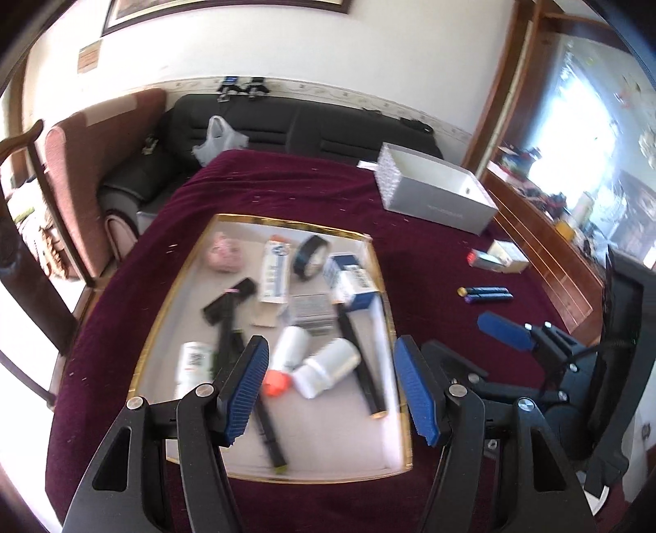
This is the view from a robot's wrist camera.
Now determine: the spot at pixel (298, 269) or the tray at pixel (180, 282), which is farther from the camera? the spot at pixel (298, 269)
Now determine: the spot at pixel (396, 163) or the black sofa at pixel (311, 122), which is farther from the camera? the black sofa at pixel (311, 122)
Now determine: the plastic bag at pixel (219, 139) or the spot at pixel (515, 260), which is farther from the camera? the plastic bag at pixel (219, 139)
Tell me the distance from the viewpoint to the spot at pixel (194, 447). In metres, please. 0.049 metres
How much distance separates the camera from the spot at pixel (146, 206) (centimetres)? 92.4 centimetres
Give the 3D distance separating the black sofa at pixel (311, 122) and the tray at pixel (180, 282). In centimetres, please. 135.4 centimetres
